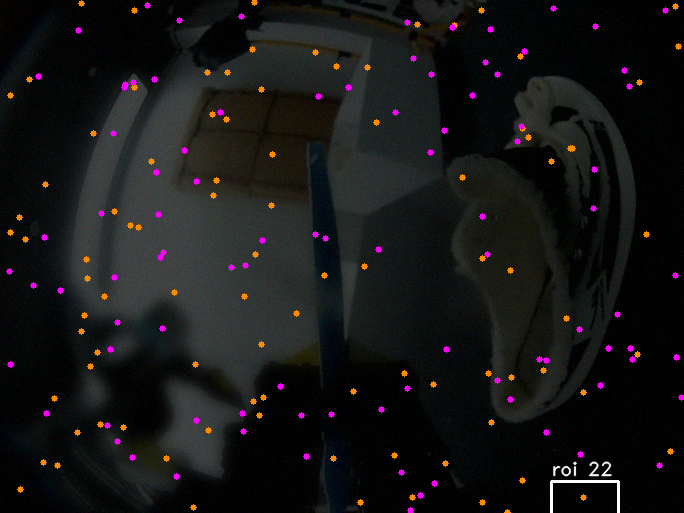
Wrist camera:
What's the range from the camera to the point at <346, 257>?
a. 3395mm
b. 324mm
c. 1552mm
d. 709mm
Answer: c
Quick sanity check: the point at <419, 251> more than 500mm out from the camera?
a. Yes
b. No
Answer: b
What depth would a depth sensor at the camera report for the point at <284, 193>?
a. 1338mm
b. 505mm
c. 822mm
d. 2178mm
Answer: a
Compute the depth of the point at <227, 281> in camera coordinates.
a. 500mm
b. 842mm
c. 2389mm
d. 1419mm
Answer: d
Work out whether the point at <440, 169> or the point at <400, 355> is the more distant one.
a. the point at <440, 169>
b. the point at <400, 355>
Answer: b
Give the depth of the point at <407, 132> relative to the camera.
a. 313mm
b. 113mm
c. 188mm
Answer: a
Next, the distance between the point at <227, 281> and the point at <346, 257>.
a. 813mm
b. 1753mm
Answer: a
